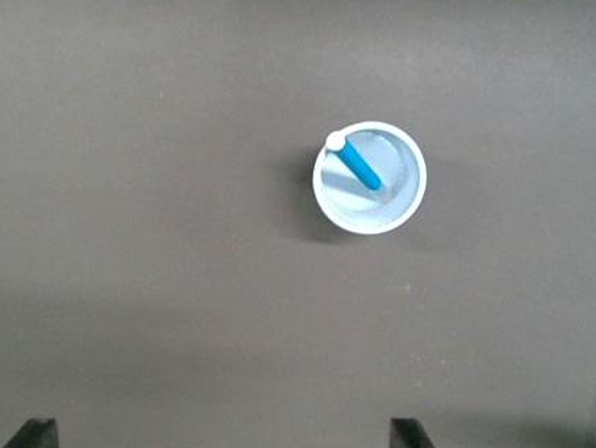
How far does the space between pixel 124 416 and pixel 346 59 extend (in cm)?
43.4

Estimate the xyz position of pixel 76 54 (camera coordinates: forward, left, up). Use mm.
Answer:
(541, 218, 166)

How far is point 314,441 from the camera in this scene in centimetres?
59.3

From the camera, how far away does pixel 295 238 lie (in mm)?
566

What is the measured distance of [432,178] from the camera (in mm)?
559

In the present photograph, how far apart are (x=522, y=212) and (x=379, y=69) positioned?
0.195m

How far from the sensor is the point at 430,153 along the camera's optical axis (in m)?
0.556

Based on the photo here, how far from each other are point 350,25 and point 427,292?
0.269m

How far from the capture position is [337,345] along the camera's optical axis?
580 millimetres

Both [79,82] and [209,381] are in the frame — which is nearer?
[79,82]

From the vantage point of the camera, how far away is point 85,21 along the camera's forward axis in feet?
1.763

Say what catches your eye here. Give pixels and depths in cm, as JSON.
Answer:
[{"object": "blue cup", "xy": [369, 177], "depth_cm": 49.4}]

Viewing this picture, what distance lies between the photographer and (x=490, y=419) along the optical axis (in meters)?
0.590

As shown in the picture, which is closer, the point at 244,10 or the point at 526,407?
the point at 244,10

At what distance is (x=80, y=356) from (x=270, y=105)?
1.078ft

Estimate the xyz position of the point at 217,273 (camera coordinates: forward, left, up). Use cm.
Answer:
(57.0, 8.2, -5.1)

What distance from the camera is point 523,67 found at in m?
0.546

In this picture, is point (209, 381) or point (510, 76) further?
point (209, 381)
